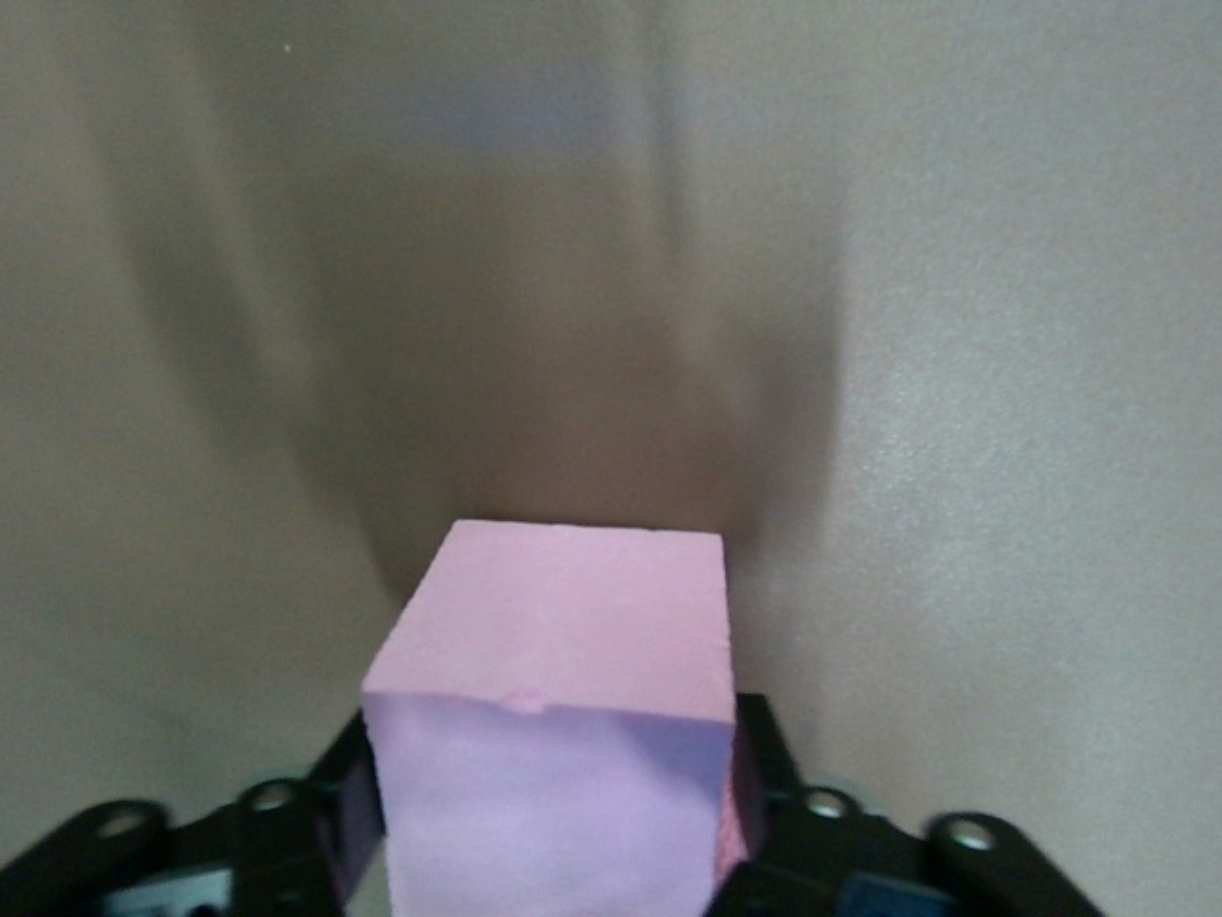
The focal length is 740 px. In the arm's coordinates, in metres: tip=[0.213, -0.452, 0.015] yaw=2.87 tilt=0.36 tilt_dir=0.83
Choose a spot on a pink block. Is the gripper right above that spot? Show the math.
Pink block: pixel (548, 686)
Spot straight below the gripper: (570, 746)
Error right in the picture ≈ 0.005 m (measured parallel to the ground, though from here the point appears left of the landing spot)
Error up in the picture ≈ 0.040 m
Picture right, in the arm's axes = (cos(yaw), sin(yaw)) = (cos(2.87), sin(2.87)) = (-0.963, 0.268)
Picture up, in the arm's axes = (-sin(yaw), cos(yaw)) = (-0.268, -0.963)
Move = error right × picture right + error up × picture up = 0.005 × (-0.963, 0.268) + 0.040 × (-0.268, -0.963) = (-0.016, -0.037) m
Target = tip + move = (0.213, -0.452) + (-0.016, -0.037) = (0.197, -0.489) m
Distance to move = √((-0.016)² + (-0.037)²) = 0.040 m
Lined up (within 0.02 m)? 0.040 ≥ 0.02, so no
